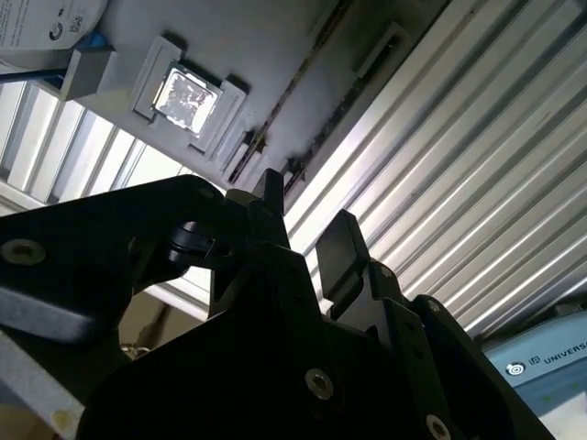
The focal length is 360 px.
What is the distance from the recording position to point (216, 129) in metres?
0.250

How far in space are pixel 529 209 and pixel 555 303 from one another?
0.111 meters

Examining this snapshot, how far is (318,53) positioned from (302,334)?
20.7 cm

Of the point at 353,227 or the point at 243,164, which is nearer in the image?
the point at 353,227

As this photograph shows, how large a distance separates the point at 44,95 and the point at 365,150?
9.29 inches

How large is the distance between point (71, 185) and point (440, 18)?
0.297 metres

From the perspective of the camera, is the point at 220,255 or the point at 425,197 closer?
the point at 220,255

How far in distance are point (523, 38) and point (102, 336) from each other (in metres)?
0.285

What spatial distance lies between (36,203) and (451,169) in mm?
336

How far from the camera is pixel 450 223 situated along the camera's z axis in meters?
0.297

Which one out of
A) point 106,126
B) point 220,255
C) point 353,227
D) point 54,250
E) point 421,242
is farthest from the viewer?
point 421,242

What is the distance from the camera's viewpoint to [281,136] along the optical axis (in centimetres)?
25.7

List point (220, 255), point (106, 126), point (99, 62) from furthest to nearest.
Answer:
1. point (106, 126)
2. point (99, 62)
3. point (220, 255)

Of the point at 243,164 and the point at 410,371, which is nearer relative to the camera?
the point at 410,371

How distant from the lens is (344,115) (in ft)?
0.818

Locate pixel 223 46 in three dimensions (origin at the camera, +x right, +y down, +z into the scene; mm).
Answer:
(-45, -111, 232)

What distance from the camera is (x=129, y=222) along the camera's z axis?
8.4cm

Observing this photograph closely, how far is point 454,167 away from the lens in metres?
0.274

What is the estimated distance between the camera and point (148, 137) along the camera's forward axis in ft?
0.856

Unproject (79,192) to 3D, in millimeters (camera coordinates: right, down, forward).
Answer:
(-174, -21, 293)

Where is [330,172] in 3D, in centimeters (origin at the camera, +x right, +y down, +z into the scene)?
(2.9, -3.6, 27.9)

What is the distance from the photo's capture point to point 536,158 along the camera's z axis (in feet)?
0.883

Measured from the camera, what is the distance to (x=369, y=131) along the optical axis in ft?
0.865
